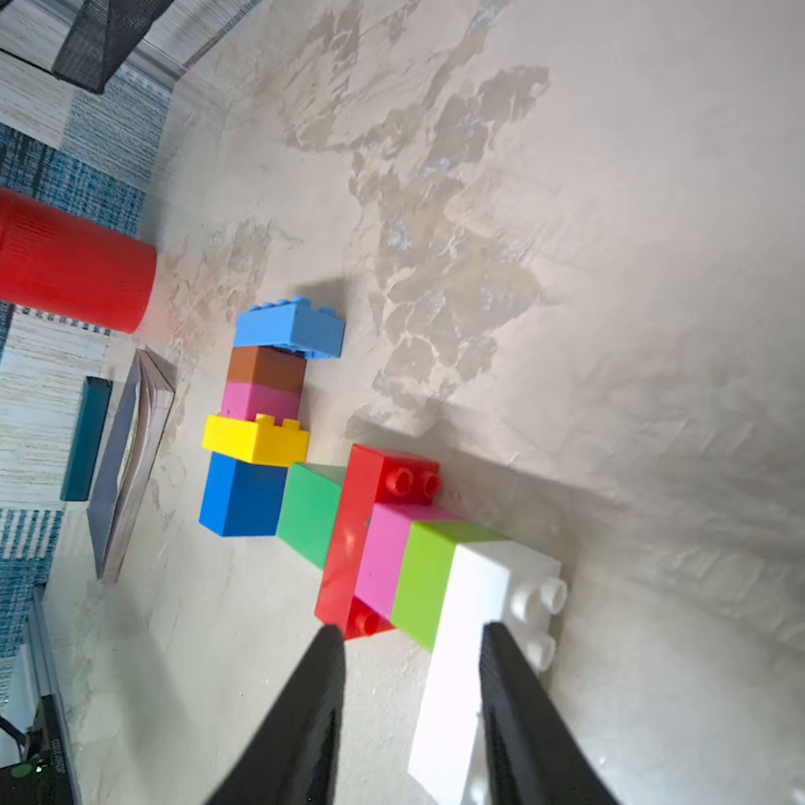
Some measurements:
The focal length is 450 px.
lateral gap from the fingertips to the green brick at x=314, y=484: left 4 cm
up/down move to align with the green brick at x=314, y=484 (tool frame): down 3 cm
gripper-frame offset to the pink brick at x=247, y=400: left 9 cm, down 2 cm, forward 16 cm
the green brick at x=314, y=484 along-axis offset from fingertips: 9 cm
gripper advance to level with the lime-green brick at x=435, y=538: 5 cm
